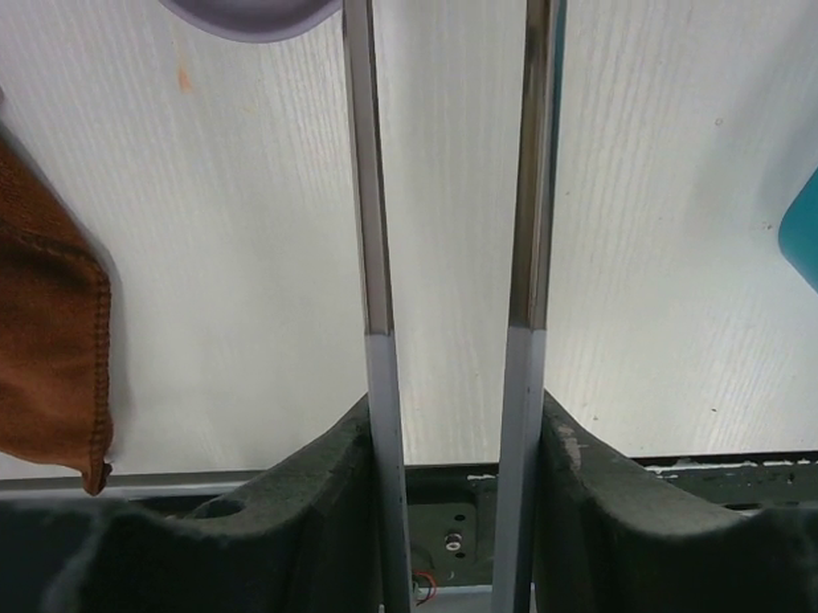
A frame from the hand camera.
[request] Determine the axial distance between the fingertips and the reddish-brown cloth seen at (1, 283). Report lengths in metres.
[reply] about 0.061 metres
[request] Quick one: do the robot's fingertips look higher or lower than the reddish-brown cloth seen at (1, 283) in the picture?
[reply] lower
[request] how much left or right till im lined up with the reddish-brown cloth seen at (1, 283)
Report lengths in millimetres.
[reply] left 166 millimetres
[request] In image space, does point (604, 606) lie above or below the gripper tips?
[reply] below
